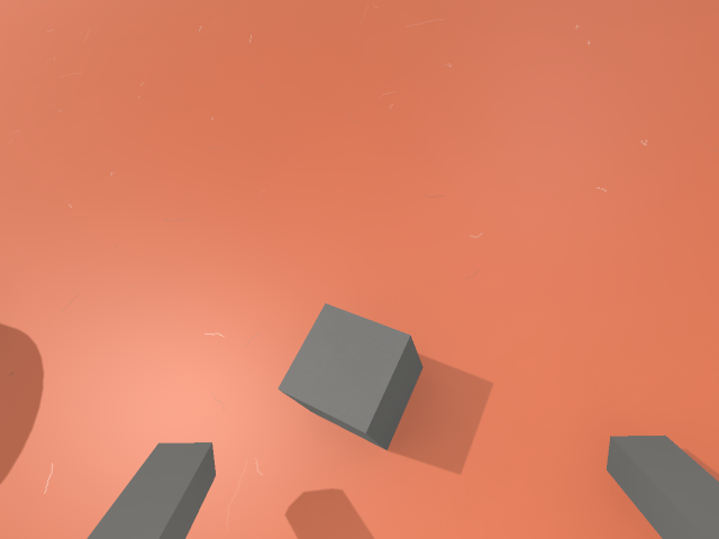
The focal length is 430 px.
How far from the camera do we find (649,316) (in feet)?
0.413

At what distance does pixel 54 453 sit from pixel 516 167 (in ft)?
0.642

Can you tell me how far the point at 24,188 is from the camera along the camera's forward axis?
24.1 centimetres

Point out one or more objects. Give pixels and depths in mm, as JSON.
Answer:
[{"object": "cube", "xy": [354, 374], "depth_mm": 111}]

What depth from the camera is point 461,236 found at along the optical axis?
0.510 feet

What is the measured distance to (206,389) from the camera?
0.150 m

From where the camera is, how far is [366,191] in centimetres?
17.7

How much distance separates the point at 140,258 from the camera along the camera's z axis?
0.190m

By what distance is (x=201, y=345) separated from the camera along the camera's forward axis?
0.159 metres

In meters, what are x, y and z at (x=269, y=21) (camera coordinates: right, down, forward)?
(-0.056, -0.153, 0.268)

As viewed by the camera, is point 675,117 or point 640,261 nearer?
point 640,261

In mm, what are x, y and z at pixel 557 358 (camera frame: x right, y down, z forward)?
(58, 26, 126)

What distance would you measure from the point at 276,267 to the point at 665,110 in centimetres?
15.7

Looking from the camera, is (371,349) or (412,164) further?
(412,164)

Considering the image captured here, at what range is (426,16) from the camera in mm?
229

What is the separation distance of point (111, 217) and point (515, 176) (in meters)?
0.184

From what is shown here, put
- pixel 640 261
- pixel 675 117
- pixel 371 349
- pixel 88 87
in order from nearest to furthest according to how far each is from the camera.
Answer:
pixel 371 349, pixel 640 261, pixel 675 117, pixel 88 87

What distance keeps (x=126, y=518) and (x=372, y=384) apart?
0.057m
